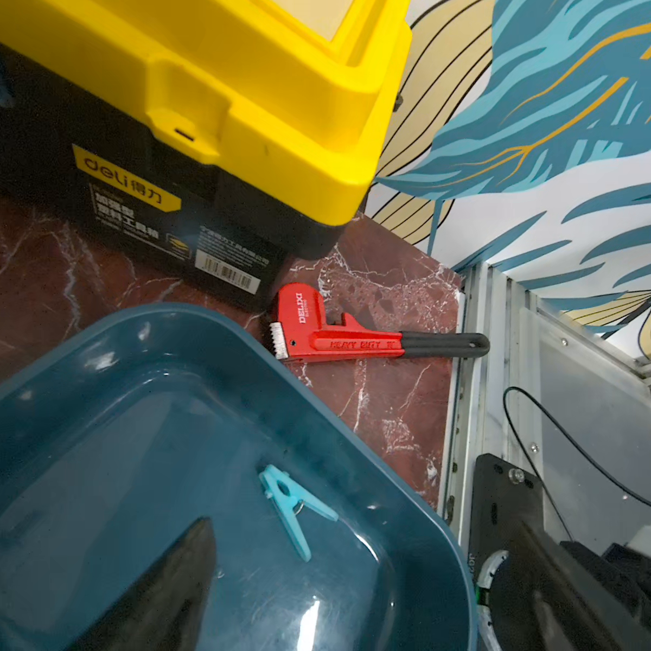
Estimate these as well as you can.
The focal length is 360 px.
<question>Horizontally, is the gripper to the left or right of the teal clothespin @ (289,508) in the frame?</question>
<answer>right</answer>
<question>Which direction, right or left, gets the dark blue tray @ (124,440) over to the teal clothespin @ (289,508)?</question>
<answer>right</answer>
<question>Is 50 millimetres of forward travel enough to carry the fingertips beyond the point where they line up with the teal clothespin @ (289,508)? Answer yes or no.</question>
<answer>No</answer>
